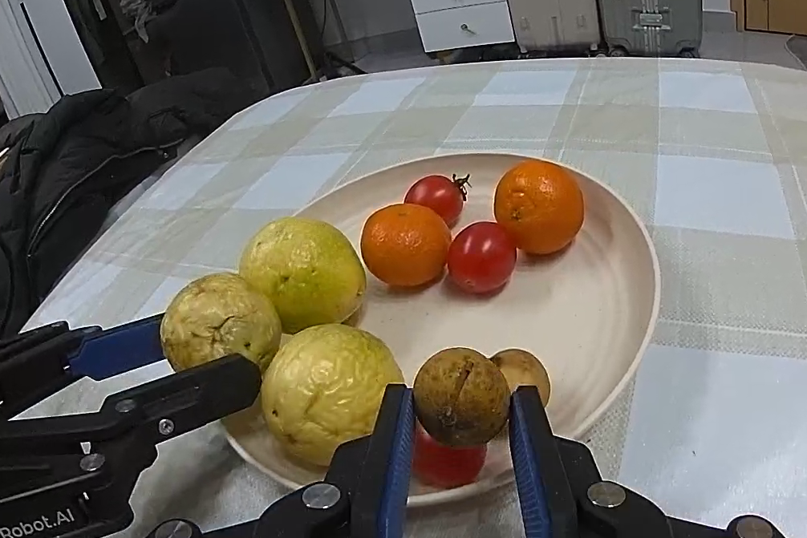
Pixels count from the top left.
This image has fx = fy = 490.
Question: For my lab report, what is the width of the small brown round fruit near (461,392)?
A: 23 mm
B: 36 mm
Answer: A

Question: camera to the dull brown scuffed fruit near (216,316) distance pls
A: 161 mm
B: 299 mm
C: 555 mm
D: 87 mm
Answer: A

Question: I'd like to know the distance between the small brown round fruit near (461,392) and the cream plate near (581,309).
A: 181 mm
B: 103 mm
Answer: B

